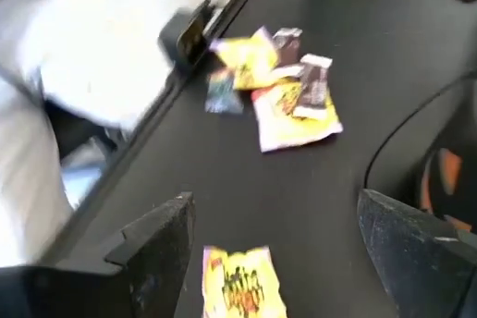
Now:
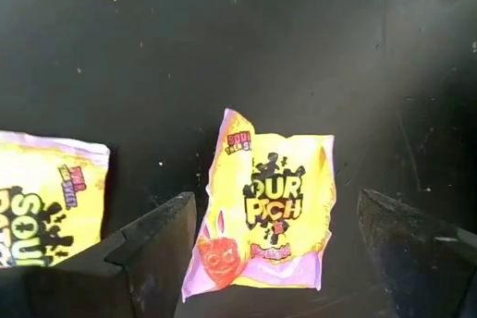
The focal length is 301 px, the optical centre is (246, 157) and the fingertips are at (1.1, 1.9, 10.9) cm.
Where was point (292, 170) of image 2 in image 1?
[249, 273]
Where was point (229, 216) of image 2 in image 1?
[218, 307]
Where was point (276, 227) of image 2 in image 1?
[248, 308]
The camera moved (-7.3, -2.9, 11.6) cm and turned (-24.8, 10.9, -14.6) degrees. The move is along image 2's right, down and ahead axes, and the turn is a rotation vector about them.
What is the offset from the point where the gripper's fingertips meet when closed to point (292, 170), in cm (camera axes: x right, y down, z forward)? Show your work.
Same point in image 1: (249, 273)
Lens distortion: small
With the camera's turn undone = (249, 273) rotated by (24.8, -10.9, 14.6) degrees = (181, 129)
Shift in x = 181 − 292 = -111 px
Pixels from centre = 181 − 246 = -65 px
Depth = (focal length × move right − pixels from centre × move ahead) / shift = (301 × (-7.3) − (-65) × 11.6) / (-111) = (-2197.3 − (-754)) / (-111) = -1443.3 / (-111) = 13.0 cm
Right of the camera = (x − centre x) × depth / focal length = (292 − 246) × 13.0 / 301 = 2.0 cm
Down from the camera = (y − centre y) × depth / focal length = (170 − 157) × 13.0 / 301 = 0.6 cm
Offset = (right, down, depth) − fingertips = (2.0, 0.6, 13.0) − (1.1, 1.9, 10.9) = (0.9, -1.3, 2.1) cm
Between the fingers? no
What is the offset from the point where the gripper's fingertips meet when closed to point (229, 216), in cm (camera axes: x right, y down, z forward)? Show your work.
Same point in image 1: (218, 307)
Lens distortion: small
With the camera's turn undone = (218, 307) rotated by (24.8, -10.9, 14.6) degrees = (145, 152)
Shift in x = 145 − 229 = -84 px
Pixels from centre = 145 − 246 = -101 px
Depth = (focal length × move right − pixels from centre × move ahead) / shift = (301 × (-7.3) − (-101) × 11.6) / (-84) = (-2197.3 − (-1171.6)) / (-84) = -1025.7 / (-84) = 12.2 cm
Right of the camera = (x − centre x) × depth / focal length = (229 − 246) × 12.2 / 301 = -0.7 cm
Down from the camera = (y − centre y) × depth / focal length = (216 − 157) × 12.2 / 301 = 2.4 cm
Offset = (right, down, depth) − fingertips = (-0.7, 2.4, 12.2) − (1.1, 1.9, 10.9) = (-1.8, 0.5, 1.3) cm
Between the fingers? maybe
